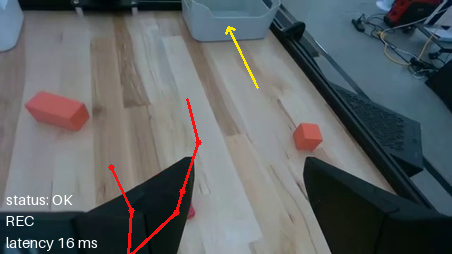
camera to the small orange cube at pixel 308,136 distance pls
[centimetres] 34.2
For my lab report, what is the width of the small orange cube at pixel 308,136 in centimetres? 4.2
